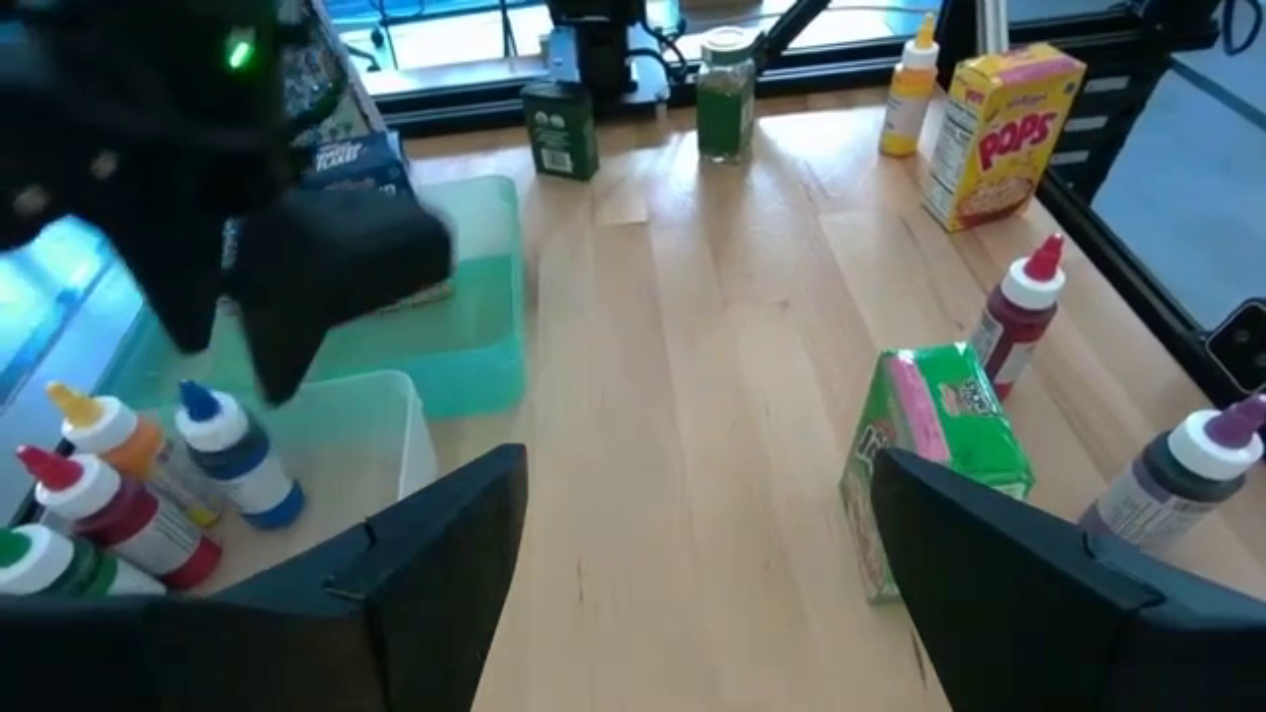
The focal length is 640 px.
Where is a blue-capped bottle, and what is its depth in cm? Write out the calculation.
Pixel: (226, 438)
Edges: (209, 475), (262, 428)
Size in pixels = sqrt((262 - 209)^2 + (475 - 428)^2) = 71 px
Physical size: about 3.5 cm
Distance = focal length * physical size / size in pixels = 640 * 3.5 / 71 = 31.5 cm
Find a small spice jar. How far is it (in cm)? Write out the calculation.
Pixel: (726, 72)
Edges: (697, 95), (752, 95)
Size in pixels = 752 - 697 = 55 px
Physical size: about 4.9 cm
Distance = focal length * physical size / size in pixels = 640 * 4.9 / 55 = 57.0 cm
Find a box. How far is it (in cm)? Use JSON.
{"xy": [1013, 89], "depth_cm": 43.3}
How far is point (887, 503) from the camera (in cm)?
10.0
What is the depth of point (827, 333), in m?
0.453
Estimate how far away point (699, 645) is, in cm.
32.1
